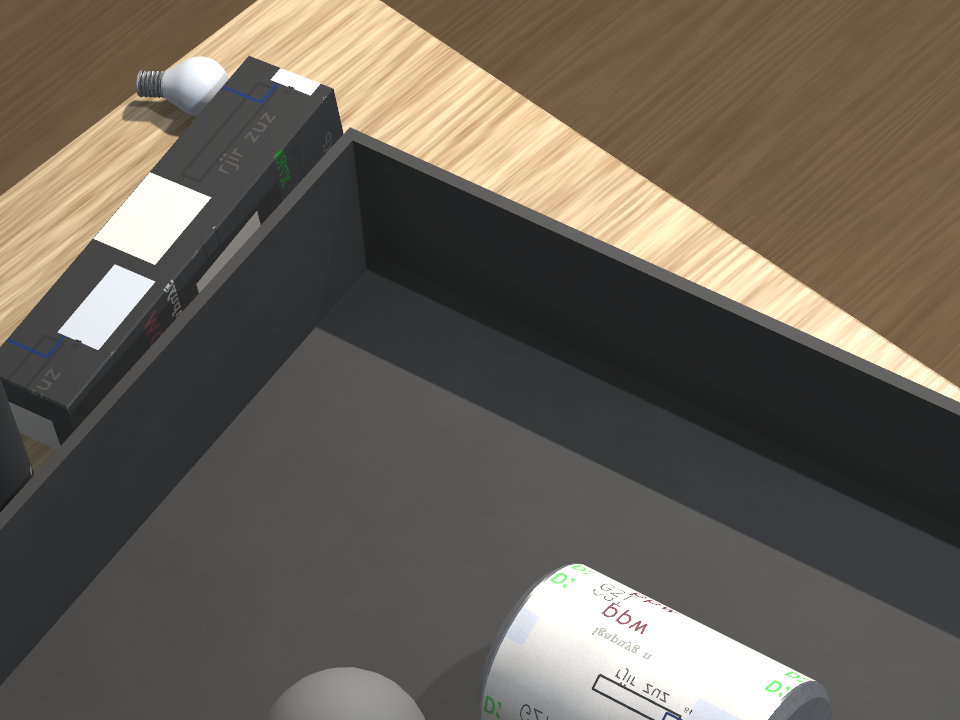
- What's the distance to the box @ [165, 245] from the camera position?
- 4.8ft.
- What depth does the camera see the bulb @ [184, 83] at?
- 5.1ft.
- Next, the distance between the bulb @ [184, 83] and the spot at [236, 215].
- 0.3ft.
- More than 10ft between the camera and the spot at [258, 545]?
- No.
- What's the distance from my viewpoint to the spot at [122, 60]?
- 8.2ft.
